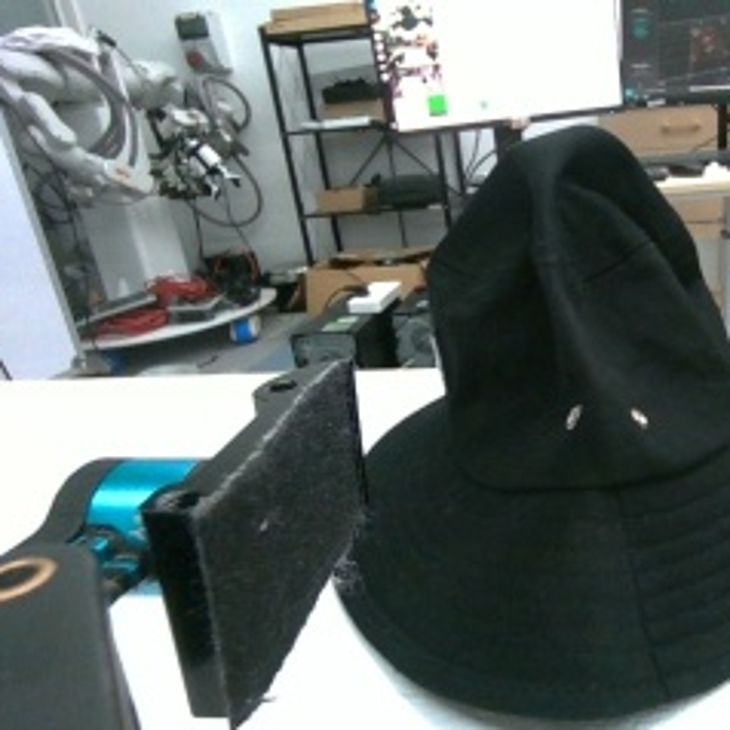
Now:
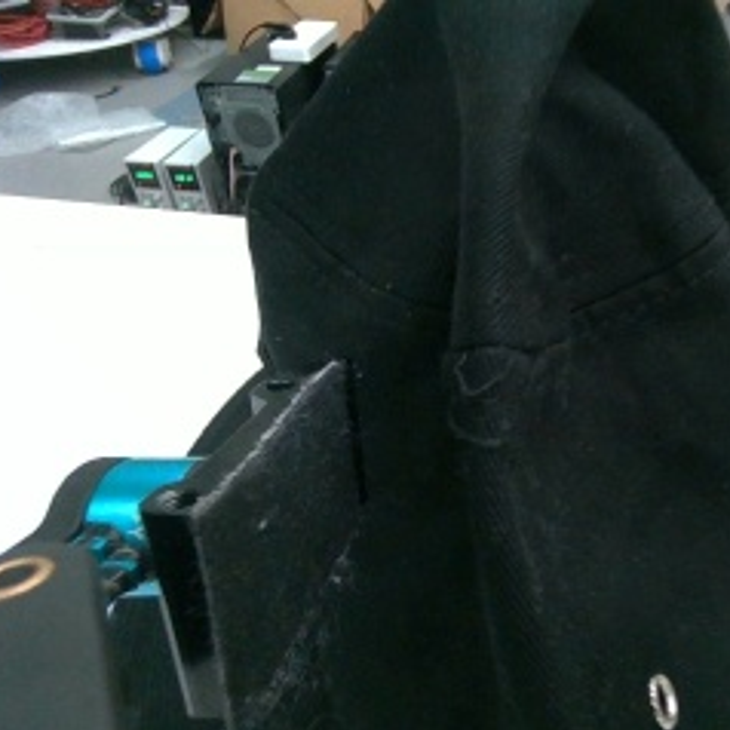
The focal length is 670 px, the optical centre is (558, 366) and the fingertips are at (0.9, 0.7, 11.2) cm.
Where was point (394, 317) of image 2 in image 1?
[504, 282]
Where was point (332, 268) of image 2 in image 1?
[470, 280]
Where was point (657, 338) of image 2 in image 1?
[627, 292]
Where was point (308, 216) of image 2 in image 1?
[459, 266]
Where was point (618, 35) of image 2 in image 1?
[591, 171]
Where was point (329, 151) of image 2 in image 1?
[466, 237]
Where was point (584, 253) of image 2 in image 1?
[587, 254]
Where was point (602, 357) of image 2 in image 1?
[601, 302]
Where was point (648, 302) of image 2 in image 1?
[619, 276]
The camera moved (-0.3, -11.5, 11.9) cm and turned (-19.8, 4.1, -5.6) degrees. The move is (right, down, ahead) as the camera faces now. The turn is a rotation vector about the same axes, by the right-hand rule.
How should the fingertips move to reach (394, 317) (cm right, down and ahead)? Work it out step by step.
In image 1: (504, 282)
Lens distortion: small
Corrected for the turn = (504, 282) rotated by (19.8, -4.1, 5.6) degrees = (468, 15)
Parallax in y = 15 - 317 = -302 px
Pixels from centre = 15 - 366 = -351 px
Depth = (focal length * move down - pixels from centre * move ahead) / parallax = (670 * (-11.5) - (-351) * 11.9) / (-302) = (-7705 - (-4176.9)) / (-302) = -3528.1 / (-302) = 11.7 cm
Right of the camera = (x - centre x) * depth / focal length = (394 - 558) * 11.7 / 670 = -2.9 cm
Down from the camera = (y - centre y) * depth / focal length = (317 - 366) * 11.7 / 670 = -0.9 cm
From the fingertips = (right, down, depth) - fingertips = (-2.9, -0.9, 11.7) - (0.9, 0.7, 11.2) = (-3.8, -1.6, 0.5) cm
If I closed now, would that point be between the fingertips? maybe
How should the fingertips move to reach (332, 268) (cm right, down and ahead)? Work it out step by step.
In image 1: (470, 280)
Lens distortion: small
Corrected for the turn = (470, 280) rotated by (19.8, -4.1, 5.6) degrees = (429, 8)
Parallax in y = 8 - 268 = -260 px
Pixels from centre = 8 - 366 = -358 px
Depth = (focal length * move down - pixels from centre * move ahead) / parallax = (670 * (-11.5) - (-358) * 11.9) / (-260) = (-7705 - (-4260.2)) / (-260) = -3444.8 / (-260) = 13.2 cm
Right of the camera = (x - centre x) * depth / focal length = (332 - 558) * 13.2 / 670 = -4.5 cm
Down from the camera = (y - centre y) * depth / focal length = (268 - 366) * 13.2 / 670 = -1.9 cm
From the fingertips = (right, down, depth) - fingertips = (-4.5, -1.9, 13.2) - (0.9, 0.7, 11.2) = (-5.4, -2.6, 2.0) cm
If I closed now, would that point be between the fingertips? no
